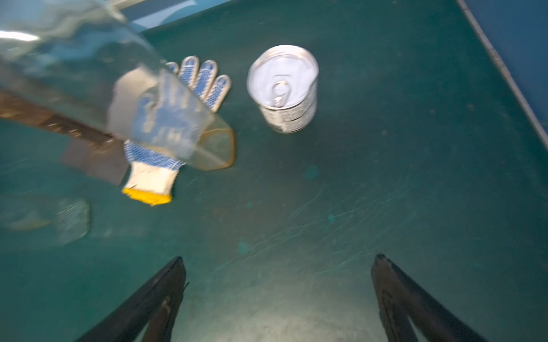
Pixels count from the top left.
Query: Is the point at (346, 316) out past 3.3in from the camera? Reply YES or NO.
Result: YES.
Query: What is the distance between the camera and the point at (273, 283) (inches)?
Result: ~8.4in.
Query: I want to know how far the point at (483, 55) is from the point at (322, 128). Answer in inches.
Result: ~8.5in.
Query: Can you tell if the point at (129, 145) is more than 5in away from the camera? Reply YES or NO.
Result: YES.
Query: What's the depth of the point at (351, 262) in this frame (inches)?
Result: ~8.1in.
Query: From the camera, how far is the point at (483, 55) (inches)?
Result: ~9.4in.
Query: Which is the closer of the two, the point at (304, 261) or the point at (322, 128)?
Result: The point at (304, 261).
